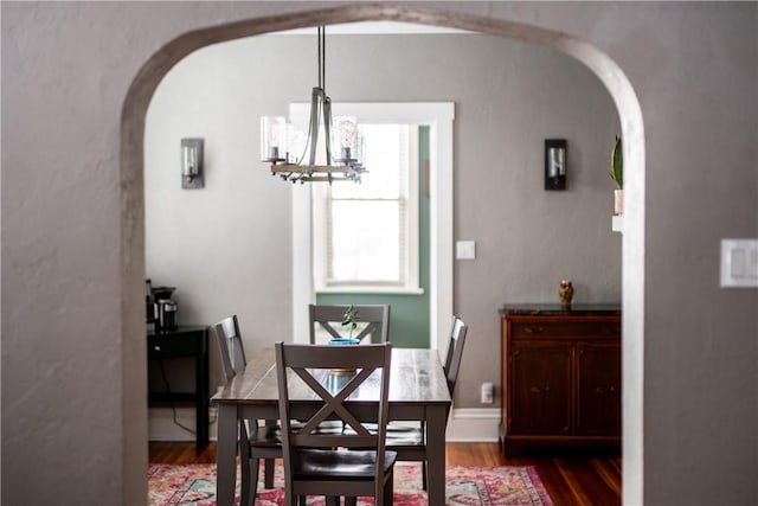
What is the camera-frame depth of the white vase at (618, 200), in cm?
372.9
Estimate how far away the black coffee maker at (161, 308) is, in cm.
509.4
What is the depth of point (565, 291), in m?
5.020
